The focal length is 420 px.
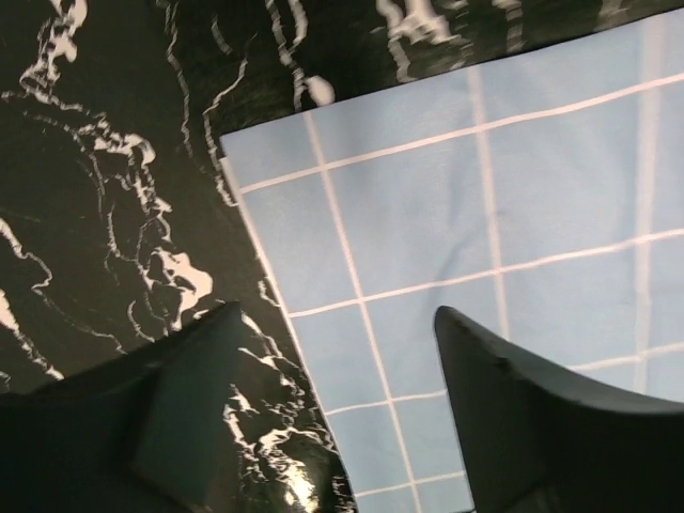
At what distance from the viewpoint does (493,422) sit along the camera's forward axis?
0.313 ft

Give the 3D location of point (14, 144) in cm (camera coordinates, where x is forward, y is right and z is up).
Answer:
(21.9, -17.5, 6.1)

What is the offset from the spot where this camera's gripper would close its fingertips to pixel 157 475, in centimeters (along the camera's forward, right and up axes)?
(-6.7, -3.5, -2.4)

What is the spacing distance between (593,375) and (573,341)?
0.110ft

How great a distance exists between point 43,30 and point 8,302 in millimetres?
166

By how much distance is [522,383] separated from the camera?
81 mm

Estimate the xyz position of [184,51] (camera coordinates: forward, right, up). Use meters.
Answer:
(0.198, -0.076, 0.100)

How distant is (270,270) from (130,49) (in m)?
0.13

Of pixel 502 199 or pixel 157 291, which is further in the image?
pixel 157 291

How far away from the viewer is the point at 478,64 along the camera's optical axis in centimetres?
19.7

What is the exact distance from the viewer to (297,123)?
0.21m

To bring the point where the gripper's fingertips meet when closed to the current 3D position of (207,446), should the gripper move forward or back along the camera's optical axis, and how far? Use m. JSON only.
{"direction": "back", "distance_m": 0.037}

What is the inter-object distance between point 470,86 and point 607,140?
0.251 ft

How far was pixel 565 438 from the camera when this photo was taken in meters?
0.07

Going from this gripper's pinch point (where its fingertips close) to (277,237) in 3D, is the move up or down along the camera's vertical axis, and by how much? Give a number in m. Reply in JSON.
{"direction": "up", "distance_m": 0.032}

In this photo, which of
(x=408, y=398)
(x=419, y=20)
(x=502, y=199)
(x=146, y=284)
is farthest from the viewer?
(x=408, y=398)

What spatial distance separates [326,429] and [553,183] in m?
0.22

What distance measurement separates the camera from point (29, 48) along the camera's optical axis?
0.20 m

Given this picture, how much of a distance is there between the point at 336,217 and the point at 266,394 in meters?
0.14

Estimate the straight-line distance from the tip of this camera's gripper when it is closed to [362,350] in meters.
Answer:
0.13

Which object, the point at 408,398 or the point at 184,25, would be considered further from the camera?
the point at 408,398

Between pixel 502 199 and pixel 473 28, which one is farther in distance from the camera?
pixel 502 199

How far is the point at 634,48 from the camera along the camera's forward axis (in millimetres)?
192

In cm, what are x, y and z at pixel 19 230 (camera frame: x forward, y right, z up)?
(24.0, -18.8, 1.8)

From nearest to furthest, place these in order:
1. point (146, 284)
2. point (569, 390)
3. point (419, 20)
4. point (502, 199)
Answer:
point (569, 390)
point (419, 20)
point (502, 199)
point (146, 284)

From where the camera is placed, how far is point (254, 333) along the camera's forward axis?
0.27m

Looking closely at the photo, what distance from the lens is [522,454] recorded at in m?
0.08
